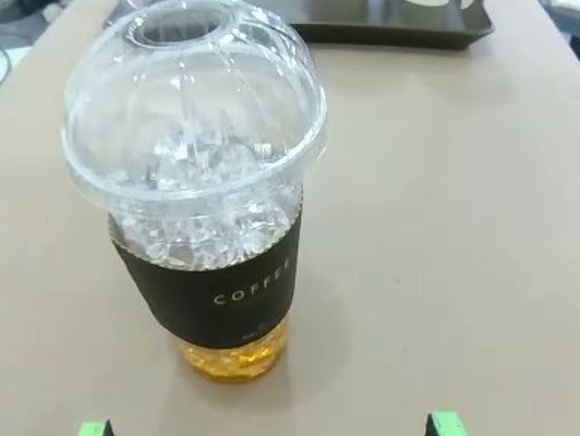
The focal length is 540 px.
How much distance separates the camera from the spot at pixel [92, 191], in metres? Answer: 0.159 m from the camera.
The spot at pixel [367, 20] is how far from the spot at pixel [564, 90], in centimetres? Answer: It's about 21.1 cm.
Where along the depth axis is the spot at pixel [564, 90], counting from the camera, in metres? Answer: It's about 0.458 m away.
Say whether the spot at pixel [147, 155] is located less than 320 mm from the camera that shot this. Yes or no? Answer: Yes
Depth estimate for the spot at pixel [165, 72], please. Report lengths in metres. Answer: Close to 0.153 m.
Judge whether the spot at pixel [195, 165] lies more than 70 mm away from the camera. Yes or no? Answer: Yes
